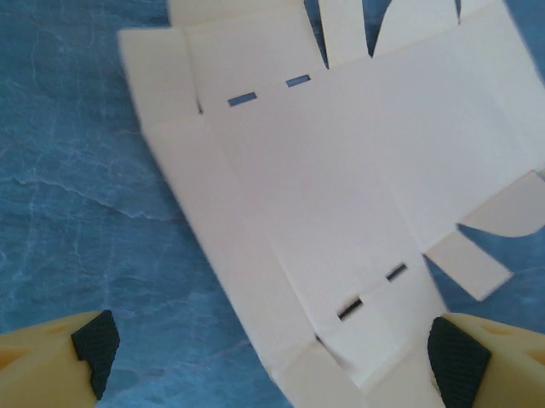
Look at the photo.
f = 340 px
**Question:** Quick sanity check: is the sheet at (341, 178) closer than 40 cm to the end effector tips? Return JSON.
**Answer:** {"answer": true}

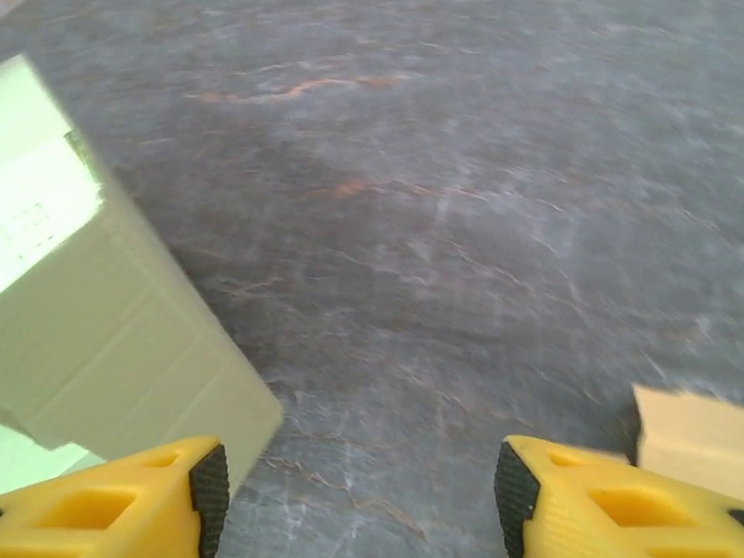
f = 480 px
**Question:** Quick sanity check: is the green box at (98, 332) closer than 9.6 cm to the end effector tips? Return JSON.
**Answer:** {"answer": true}

